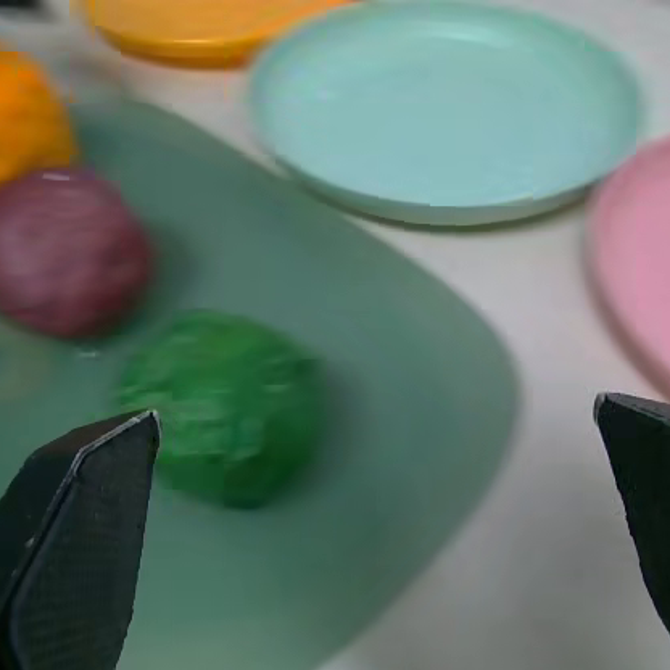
Q: Taking the maroon ball at pixel column 60, row 245 as the fixed target, in which direction, right or left, must the green ball at pixel column 232, row 387 travel within the frame?
A: Left
Q: The green ball at pixel column 232, row 387 won't move. To reach it, does the maroon ball at pixel column 60, row 245 go up or down in the image?
A: Down
Q: Estimate the width of the green ball at pixel column 232, row 387: is it above 1.5 inches? Answer yes or no.
A: Yes
